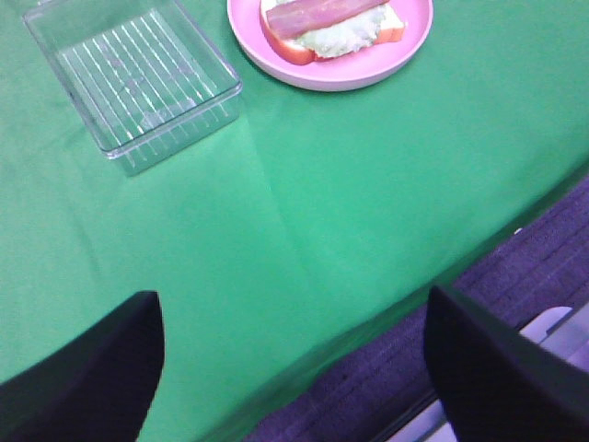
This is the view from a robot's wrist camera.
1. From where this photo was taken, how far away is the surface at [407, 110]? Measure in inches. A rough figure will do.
18 in
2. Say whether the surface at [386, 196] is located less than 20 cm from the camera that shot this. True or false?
False
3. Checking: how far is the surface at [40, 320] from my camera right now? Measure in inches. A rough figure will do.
14 in
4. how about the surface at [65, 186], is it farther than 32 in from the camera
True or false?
False
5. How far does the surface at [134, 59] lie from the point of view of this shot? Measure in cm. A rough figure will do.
47 cm
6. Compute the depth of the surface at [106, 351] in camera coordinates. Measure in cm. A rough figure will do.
9 cm
